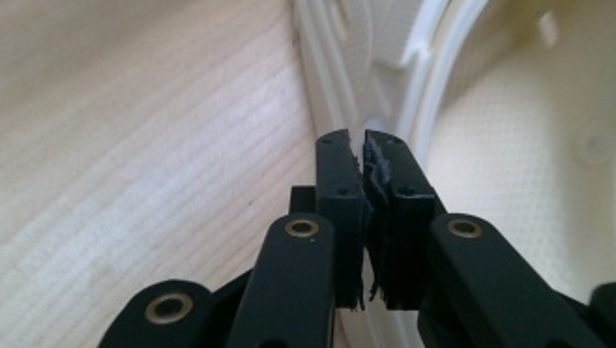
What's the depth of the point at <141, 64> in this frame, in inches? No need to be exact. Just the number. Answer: 7
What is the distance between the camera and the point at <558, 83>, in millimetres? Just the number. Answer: 186
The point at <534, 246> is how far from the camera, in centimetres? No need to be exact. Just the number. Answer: 18
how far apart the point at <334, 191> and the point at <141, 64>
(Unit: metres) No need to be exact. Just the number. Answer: 0.12
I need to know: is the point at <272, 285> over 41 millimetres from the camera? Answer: yes
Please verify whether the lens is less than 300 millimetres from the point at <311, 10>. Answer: yes
